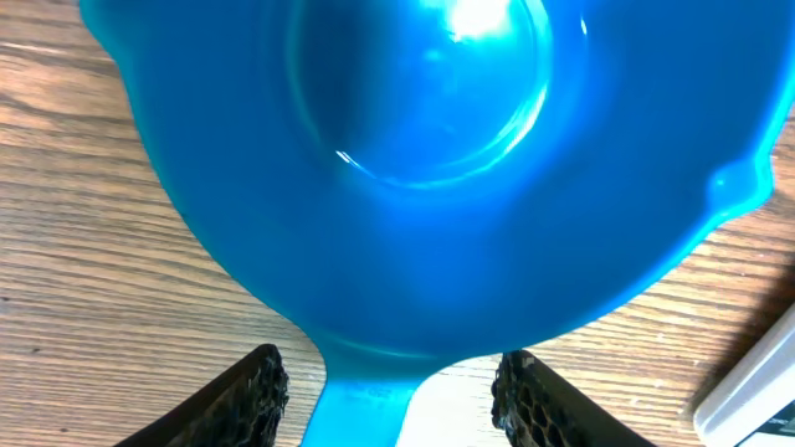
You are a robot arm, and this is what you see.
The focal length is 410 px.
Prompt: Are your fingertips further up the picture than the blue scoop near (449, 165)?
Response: Nope.

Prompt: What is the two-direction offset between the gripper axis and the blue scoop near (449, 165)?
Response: Right 0.5 in and up 1.6 in.

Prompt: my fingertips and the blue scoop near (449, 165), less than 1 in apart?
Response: Nope.

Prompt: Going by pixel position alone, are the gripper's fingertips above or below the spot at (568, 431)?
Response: Above.

